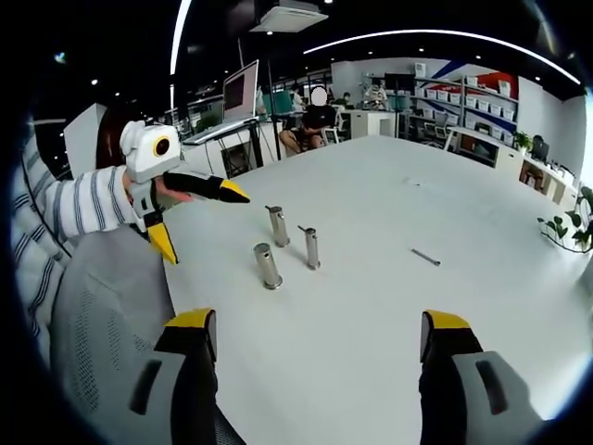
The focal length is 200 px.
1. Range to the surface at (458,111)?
About 3150 millimetres from the camera.
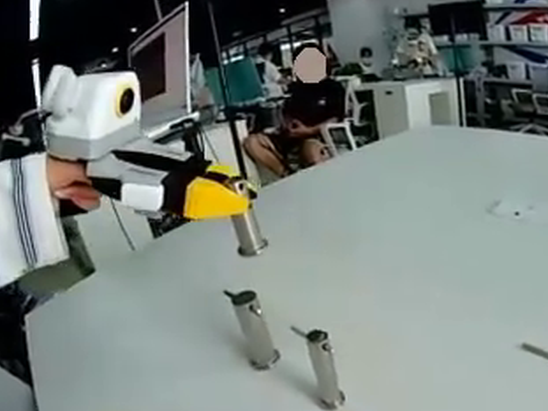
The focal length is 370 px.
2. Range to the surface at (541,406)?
About 171 millimetres from the camera.
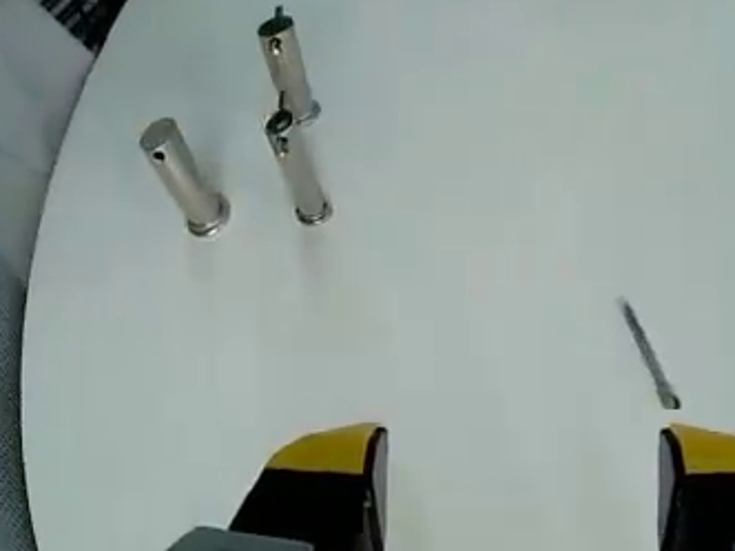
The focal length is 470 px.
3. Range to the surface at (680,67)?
About 251 millimetres from the camera.
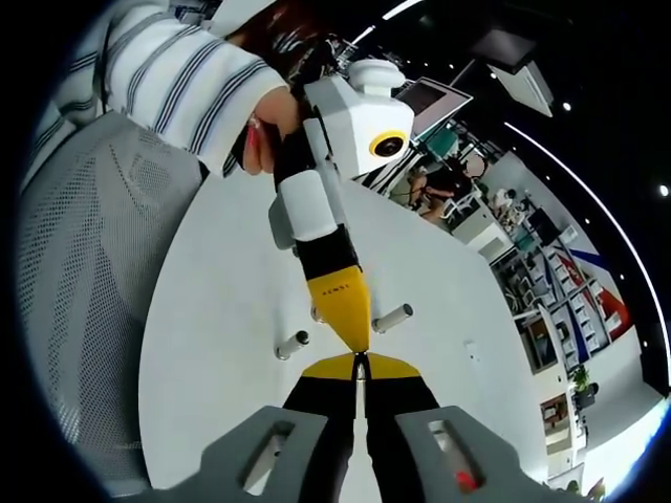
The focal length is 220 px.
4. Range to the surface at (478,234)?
About 3064 millimetres from the camera.
